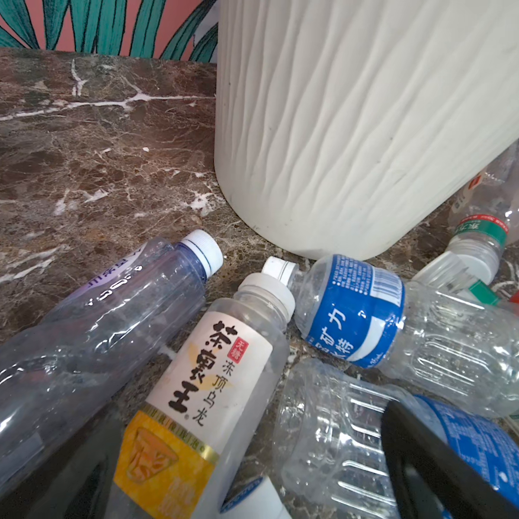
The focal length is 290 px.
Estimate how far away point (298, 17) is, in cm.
14.1
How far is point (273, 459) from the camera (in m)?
0.16
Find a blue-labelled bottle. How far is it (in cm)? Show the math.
Position in the image: (446, 343)
Opposite edges: (383, 373), (413, 282)
Span in pixels = √((413 − 383)² + (373 − 282)²) = 96 px
Physical span ≈ 5.7 cm
Depth = focal length × physical span ÷ span in pixels = 290 × 5.7 ÷ 96 = 17.2 cm
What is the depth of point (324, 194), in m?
0.21
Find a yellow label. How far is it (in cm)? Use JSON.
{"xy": [167, 462], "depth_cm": 12.1}
